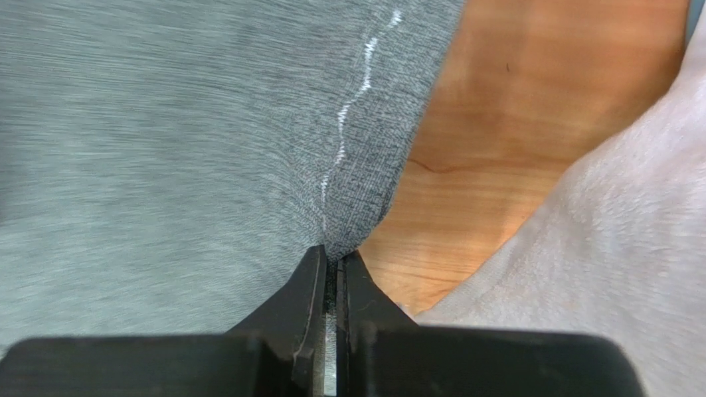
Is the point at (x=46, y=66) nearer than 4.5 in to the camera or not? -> no
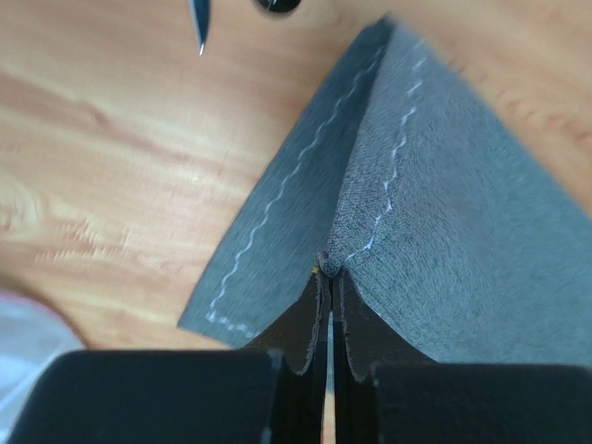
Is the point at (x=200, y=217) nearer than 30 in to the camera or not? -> yes
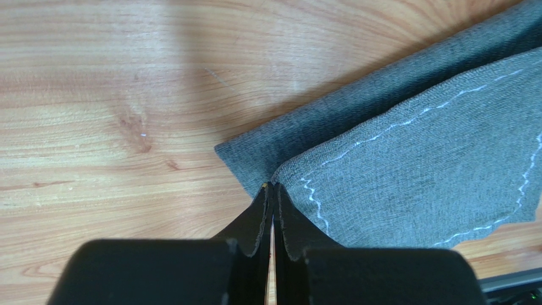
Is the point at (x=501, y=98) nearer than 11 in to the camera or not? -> yes
